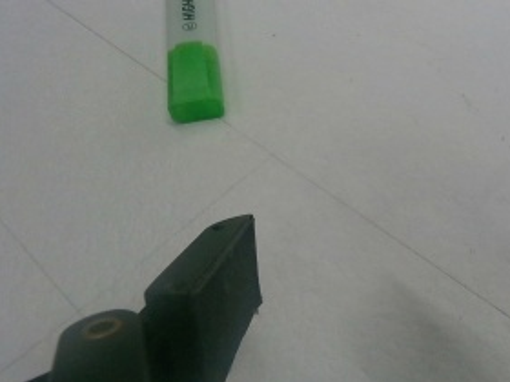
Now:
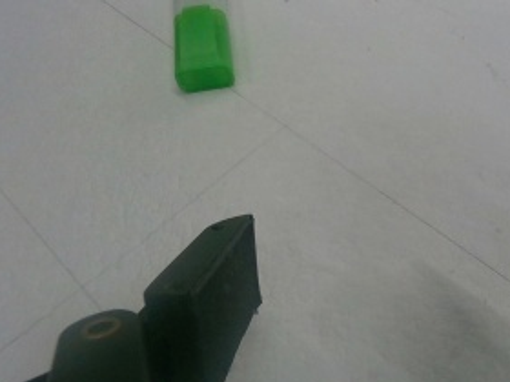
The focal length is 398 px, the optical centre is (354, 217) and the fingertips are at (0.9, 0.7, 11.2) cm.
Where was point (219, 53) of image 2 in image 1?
[210, 86]
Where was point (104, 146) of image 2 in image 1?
[100, 175]
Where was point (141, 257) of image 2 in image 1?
[135, 281]
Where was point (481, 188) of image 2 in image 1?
[456, 211]
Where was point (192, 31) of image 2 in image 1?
[184, 66]
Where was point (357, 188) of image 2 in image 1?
[341, 213]
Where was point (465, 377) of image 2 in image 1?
out of view
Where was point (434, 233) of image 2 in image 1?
[412, 255]
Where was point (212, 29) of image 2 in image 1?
[204, 63]
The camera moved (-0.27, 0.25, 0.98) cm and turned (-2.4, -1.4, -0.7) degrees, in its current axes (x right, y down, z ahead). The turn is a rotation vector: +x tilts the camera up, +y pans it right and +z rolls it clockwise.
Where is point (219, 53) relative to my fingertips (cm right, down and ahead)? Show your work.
In image 1: (210, 86)
Lens distortion: small
With the camera's turn undone = (210, 86) rotated by (2.4, 1.4, 0.7) degrees = (221, 67)
Shift in y = 67 - 53 = 14 px
Pixels from centre = 67 - 217 = -150 px
Depth = (focal length * move down - pixels from centre * move ahead) / shift = (398 * 0.25 - (-150) * 0.98) / 14 = (99.5 - (-147)) / 14 = 246.5 / 14 = 17.6 cm
Right of the camera = (x - centre x) * depth / focal length = (219 - 354) * 17.6 / 398 = -6.0 cm
Down from the camera = (y - centre y) * depth / focal length = (53 - 217) * 17.6 / 398 = -7.3 cm
Offset = (right, down, depth) - fingertips = (-6.0, -7.3, 17.6) - (0.9, 0.7, 11.2) = (-6.9, -8.0, 6.4) cm
Between the fingers? no
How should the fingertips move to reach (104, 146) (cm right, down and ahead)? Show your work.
In image 1: (100, 175)
Lens distortion: small
With the camera's turn undone = (100, 175) rotated by (2.4, 1.4, 0.7) degrees = (113, 156)
Shift in y = 156 - 146 = 10 px
Pixels from centre = 156 - 217 = -61 px
Depth = (focal length * move down - pixels from centre * move ahead) / shift = (398 * 0.25 - (-61) * 0.98) / 10 = (99.5 - (-59.78)) / 10 = 159.28 / 10 = 15.9 cm
Right of the camera = (x - centre x) * depth / focal length = (104 - 354) * 15.9 / 398 = -10.0 cm
Down from the camera = (y - centre y) * depth / focal length = (146 - 217) * 15.9 / 398 = -2.8 cm
Offset = (right, down, depth) - fingertips = (-10.0, -2.8, 15.9) - (0.9, 0.7, 11.2) = (-10.9, -3.5, 4.7) cm
Between the fingers? no
